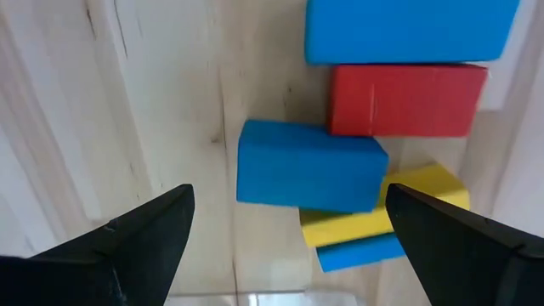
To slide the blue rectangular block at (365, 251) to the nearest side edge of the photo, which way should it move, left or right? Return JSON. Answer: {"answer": "right"}
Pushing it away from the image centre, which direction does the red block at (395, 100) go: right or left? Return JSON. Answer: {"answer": "right"}
